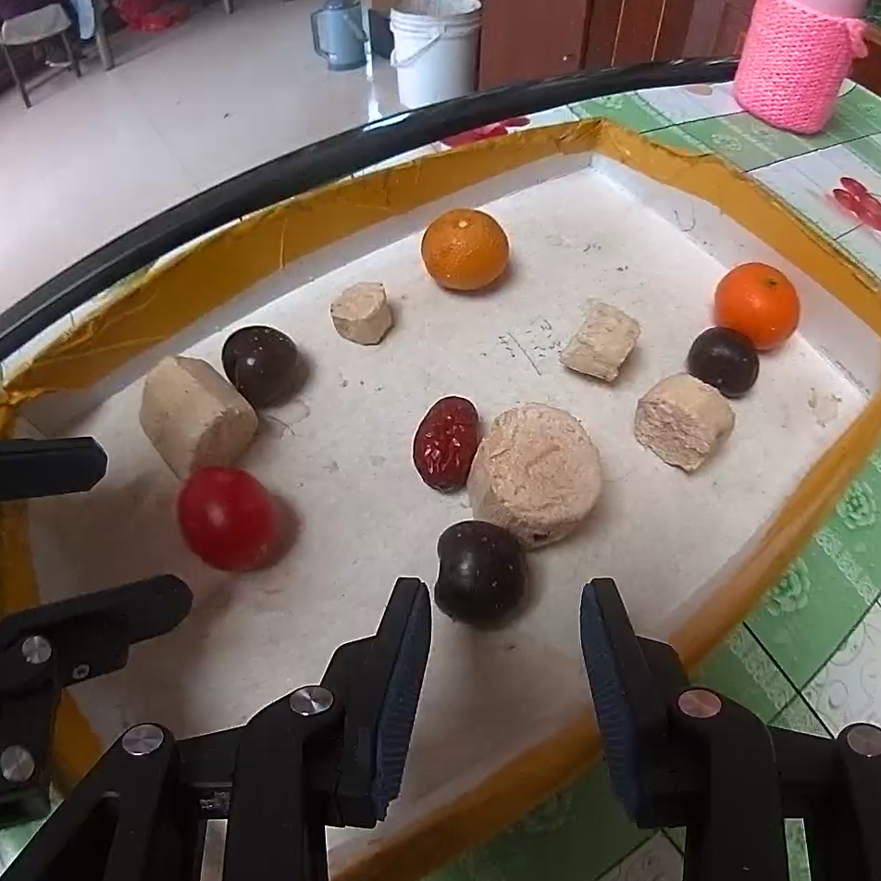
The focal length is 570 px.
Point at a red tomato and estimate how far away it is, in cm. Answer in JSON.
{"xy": [225, 513], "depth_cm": 13.9}
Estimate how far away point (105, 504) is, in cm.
16.1
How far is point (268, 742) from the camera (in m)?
0.07
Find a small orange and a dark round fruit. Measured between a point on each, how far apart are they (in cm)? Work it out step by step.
Small orange: pixel (754, 295), depth: about 19.3 cm
Dark round fruit: pixel (482, 563), depth: about 14.2 cm
Gap in the image plane: about 13.1 cm
Depth gap = 19.3 - 14.2 = 5.1 cm
Straight-line distance = sqrt(gap in the image plane^2 + depth gap^2) = sqrt(13.1^2 + 5.1^2) = 14.1 cm
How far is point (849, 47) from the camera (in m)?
0.25
